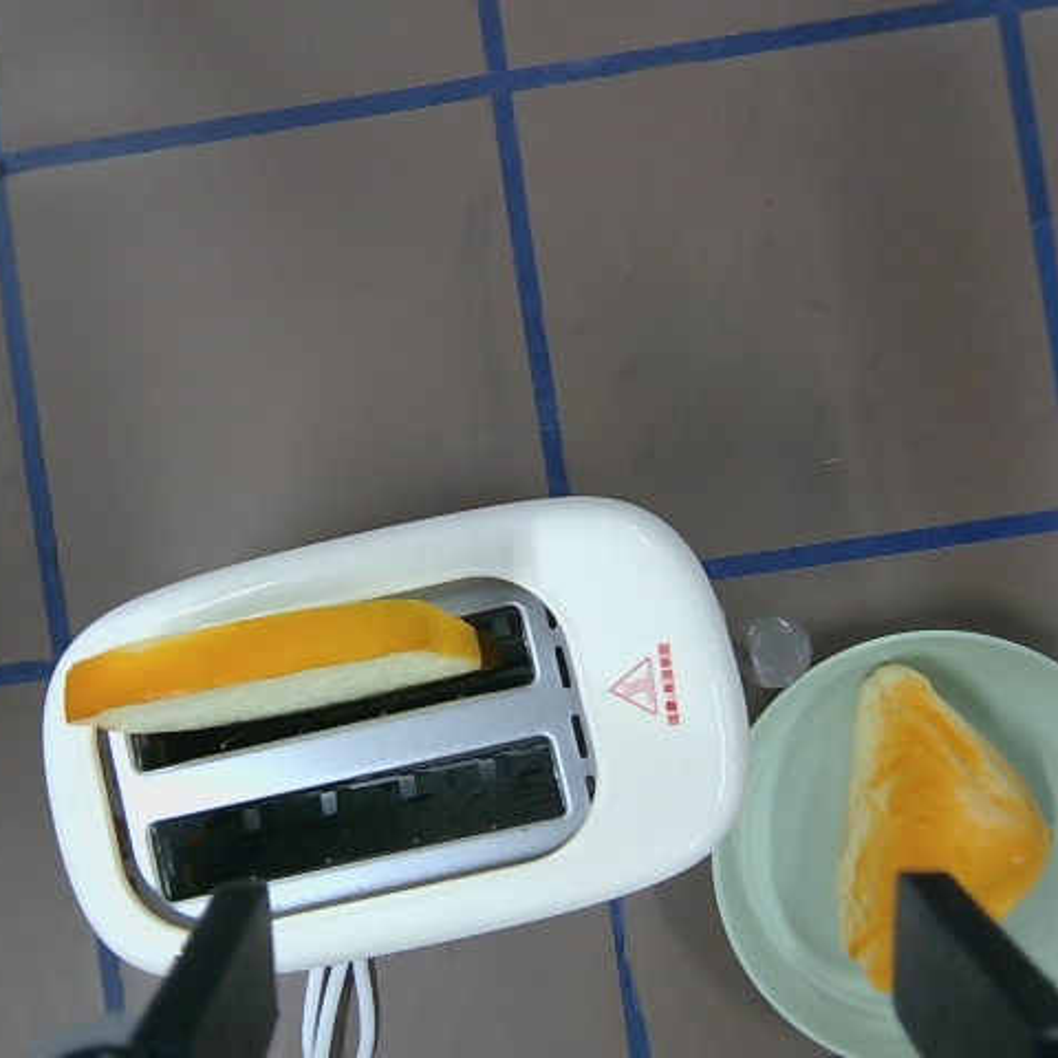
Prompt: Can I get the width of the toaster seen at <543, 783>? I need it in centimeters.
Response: The true width of the toaster seen at <543, 783> is 12.7 cm.

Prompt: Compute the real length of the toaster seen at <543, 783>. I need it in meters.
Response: Physically, the toaster seen at <543, 783> is about 0.217 m in length.

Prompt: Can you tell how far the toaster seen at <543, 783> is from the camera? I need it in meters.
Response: The range from the camera to the toaster seen at <543, 783> is 0.346 m.

